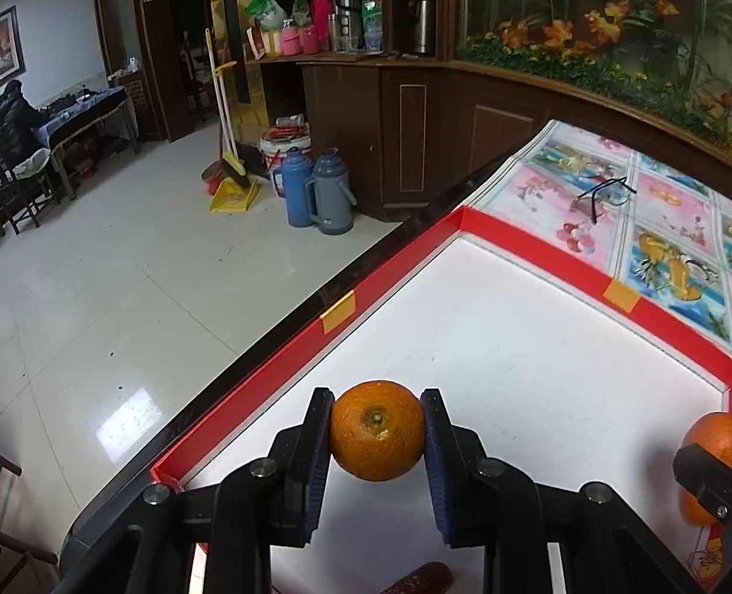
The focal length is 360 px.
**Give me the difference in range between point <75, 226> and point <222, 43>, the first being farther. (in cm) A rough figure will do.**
roughly 40 centimetres

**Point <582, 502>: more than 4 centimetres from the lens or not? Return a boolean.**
true

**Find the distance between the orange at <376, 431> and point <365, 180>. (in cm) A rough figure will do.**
roughly 153 centimetres

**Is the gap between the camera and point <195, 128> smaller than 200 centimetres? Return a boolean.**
false

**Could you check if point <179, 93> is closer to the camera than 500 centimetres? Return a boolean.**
true

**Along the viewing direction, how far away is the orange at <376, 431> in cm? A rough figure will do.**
roughly 10 centimetres

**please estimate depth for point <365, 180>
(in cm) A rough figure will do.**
roughly 153 centimetres

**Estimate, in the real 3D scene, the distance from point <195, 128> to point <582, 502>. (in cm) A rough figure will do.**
roughly 389 centimetres

